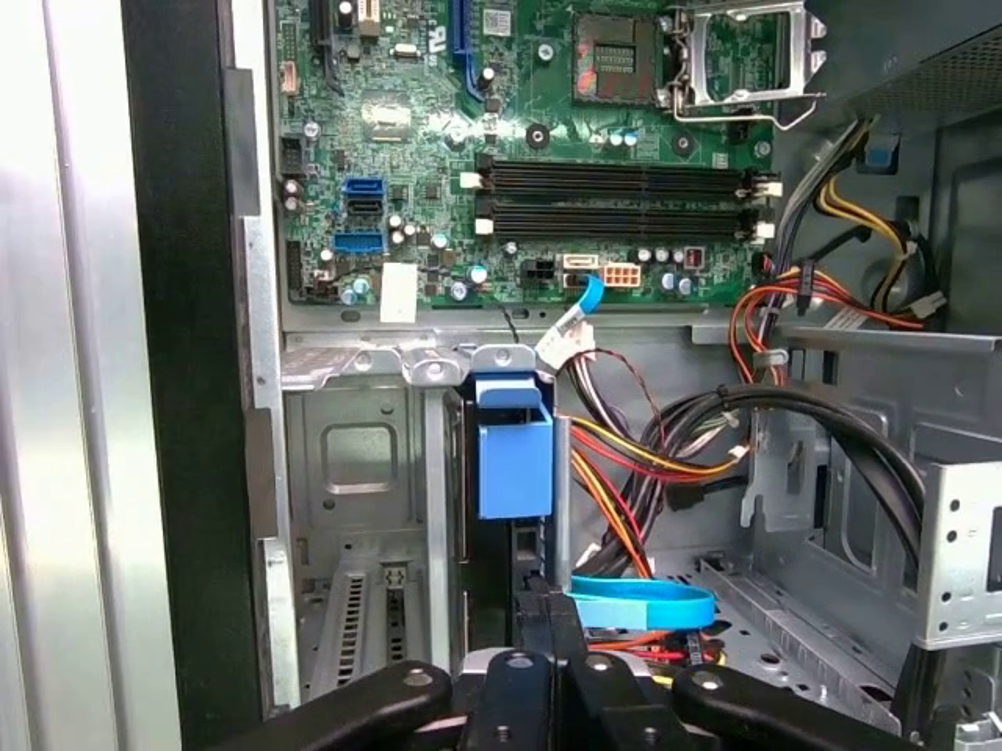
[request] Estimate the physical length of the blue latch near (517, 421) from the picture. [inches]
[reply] It's 1.6in long.
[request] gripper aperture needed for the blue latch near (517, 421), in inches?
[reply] Close to 0.8in.
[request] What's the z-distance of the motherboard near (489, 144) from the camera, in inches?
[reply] Close to 11.5in.
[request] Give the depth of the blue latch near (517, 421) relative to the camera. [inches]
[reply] That's 6.7in.
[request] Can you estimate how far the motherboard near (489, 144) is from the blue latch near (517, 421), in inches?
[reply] They're about 6.9in apart.
